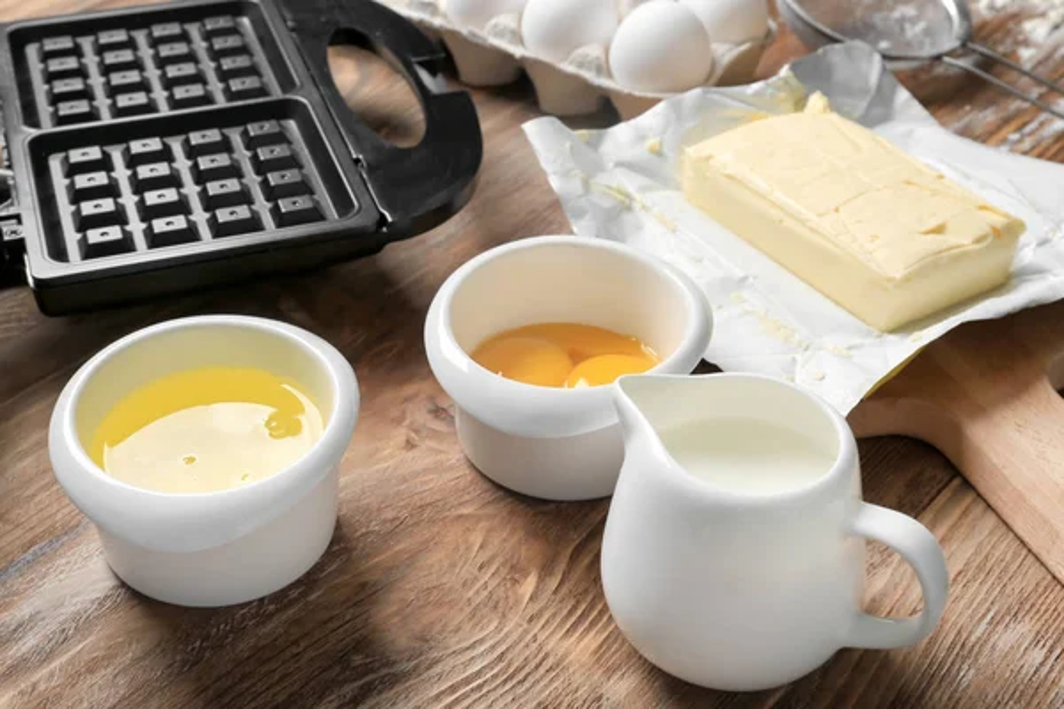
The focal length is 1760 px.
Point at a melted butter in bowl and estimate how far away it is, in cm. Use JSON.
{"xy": [206, 429], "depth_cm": 52.0}
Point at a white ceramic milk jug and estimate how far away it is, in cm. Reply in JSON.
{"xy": [747, 534], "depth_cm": 44.9}
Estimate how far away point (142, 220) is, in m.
0.61
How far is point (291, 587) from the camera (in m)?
0.52
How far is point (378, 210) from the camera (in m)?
0.61
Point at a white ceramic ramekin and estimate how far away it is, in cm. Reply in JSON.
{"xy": [208, 522], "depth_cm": 47.0}
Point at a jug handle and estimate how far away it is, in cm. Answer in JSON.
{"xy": [921, 564], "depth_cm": 45.1}
